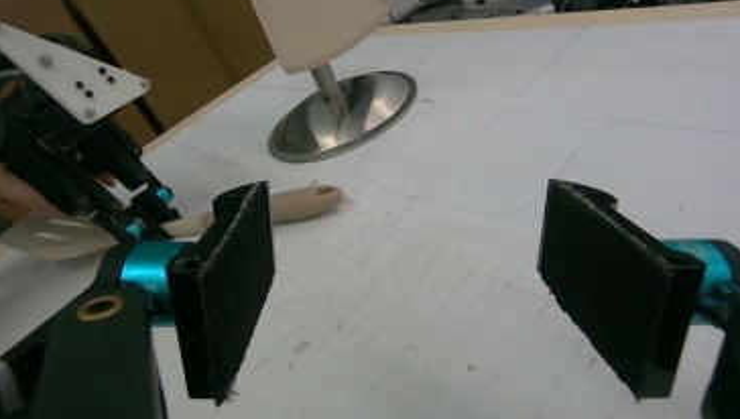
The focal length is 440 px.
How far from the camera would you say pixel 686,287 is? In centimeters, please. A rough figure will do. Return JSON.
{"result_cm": 6}
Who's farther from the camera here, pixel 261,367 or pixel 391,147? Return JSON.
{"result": "pixel 391,147"}
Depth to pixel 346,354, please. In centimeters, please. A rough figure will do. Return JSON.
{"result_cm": 21}
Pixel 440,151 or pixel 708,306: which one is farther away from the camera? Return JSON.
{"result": "pixel 440,151"}
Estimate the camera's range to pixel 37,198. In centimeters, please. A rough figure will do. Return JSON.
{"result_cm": 30}
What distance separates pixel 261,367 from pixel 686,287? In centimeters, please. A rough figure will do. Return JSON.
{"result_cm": 20}
